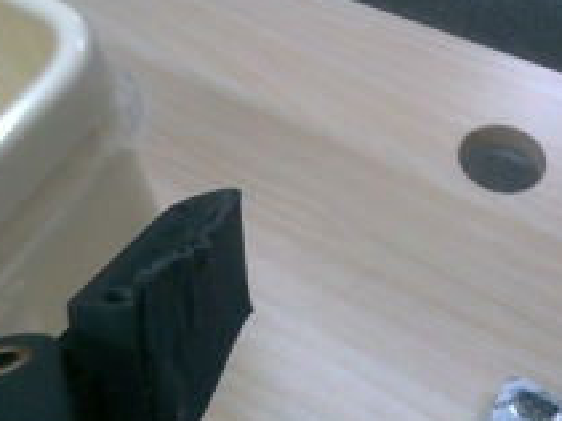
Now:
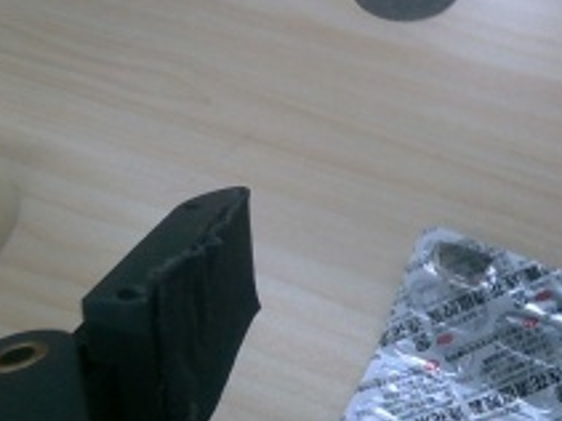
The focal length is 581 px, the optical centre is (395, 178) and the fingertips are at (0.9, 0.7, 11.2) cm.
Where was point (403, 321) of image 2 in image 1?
out of view
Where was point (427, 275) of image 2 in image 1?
[509, 414]
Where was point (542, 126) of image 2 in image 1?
out of view
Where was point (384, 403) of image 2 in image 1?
out of view
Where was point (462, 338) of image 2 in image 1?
out of view
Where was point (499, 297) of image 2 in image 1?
out of view
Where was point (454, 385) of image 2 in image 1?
out of view
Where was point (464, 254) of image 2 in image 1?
[538, 401]
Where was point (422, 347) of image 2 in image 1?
out of view
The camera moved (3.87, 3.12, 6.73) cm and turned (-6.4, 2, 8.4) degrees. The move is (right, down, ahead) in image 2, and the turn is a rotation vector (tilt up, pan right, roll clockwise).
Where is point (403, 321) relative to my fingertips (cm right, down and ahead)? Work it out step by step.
In image 1: out of view, so can't triangulate
Depth ≈ 16.8 cm
Right of the camera = (x − centre x) × depth / focal length = (403 − 395) × 16.8 / 581 = 0.2 cm
Down from the camera = (y − centre y) × depth / focal length = (321 − 178) × 16.8 / 581 = 4.1 cm
Offset = (right, down, depth) − fingertips = (0.2, 4.1, 16.8) − (0.9, 0.7, 11.2) = (-0.7, 3.4, 5.6) cm
If I closed now, would that point be between the fingertips? no
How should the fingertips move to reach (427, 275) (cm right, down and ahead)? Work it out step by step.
In image 1: (509, 414)
Lens distortion: small
With the camera's turn undone = (509, 414) rotated by (6.4, -2, -8.4) degrees = (512, 324)
Parallax in x = 512 − 427 = 85 px
Pixels from centre = 512 − 395 = 117 px
Depth = (focal length × move right − pixels from centre × move ahead) / parallax = (581 × 3.87 − 117 × 6.73) / 85 = (2248.47 − 787.41) / 85 = 1461.06 / 85 = 17.2 cm
Right of the camera = (x − centre x) × depth / focal length = (427 − 395) × 17.2 / 581 = 0.9 cm
Down from the camera = (y − centre y) × depth / focal length = (275 − 178) × 17.2 / 581 = 2.9 cm
Offset = (right, down, depth) − fingertips = (0.9, 2.9, 17.2) − (0.9, 0.7, 11.2) = (0.0, 2.2, 6.0) cm
If I closed now, would that point be between the fingertips? no
